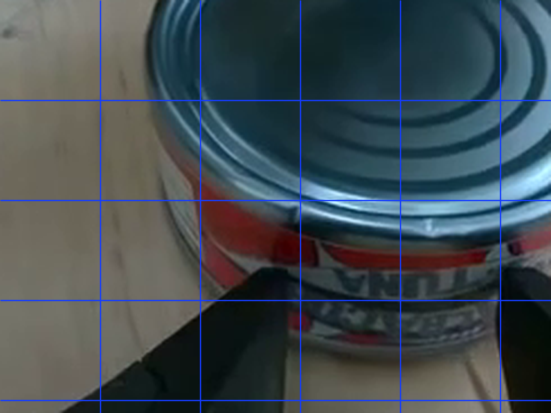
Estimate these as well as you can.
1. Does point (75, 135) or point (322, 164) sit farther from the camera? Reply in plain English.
I'd go with point (75, 135).
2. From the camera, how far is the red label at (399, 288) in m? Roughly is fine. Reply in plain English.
Its depth is about 0.10 metres.
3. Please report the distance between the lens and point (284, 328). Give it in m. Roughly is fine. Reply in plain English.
Maybe 0.10 metres.
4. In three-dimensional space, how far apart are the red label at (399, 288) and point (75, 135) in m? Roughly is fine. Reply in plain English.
Around 0.08 metres.
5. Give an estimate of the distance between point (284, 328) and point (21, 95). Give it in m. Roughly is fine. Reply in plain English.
It's about 0.09 metres.
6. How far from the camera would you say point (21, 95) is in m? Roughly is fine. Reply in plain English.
0.16 metres or so.
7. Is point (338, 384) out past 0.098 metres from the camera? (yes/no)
Yes
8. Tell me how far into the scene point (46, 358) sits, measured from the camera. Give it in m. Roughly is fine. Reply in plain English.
About 0.13 metres.
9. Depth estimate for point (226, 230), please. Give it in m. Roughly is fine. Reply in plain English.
Point (226, 230) sits about 0.11 metres away.
